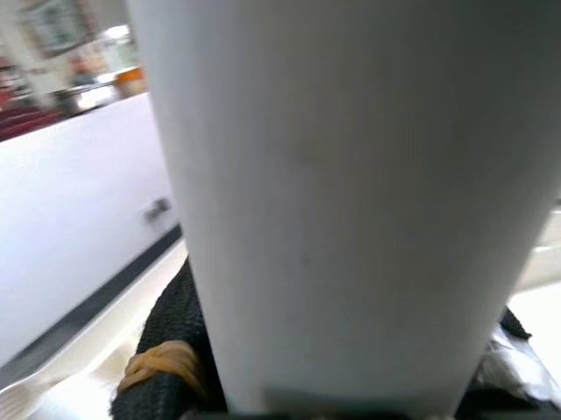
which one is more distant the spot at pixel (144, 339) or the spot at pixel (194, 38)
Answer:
spot at pixel (144, 339)
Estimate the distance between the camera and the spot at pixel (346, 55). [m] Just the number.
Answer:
0.036
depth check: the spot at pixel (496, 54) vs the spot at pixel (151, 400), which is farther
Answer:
spot at pixel (151, 400)
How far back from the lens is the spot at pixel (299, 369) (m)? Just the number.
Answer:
0.059
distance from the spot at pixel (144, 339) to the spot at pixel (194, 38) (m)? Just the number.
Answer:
0.054
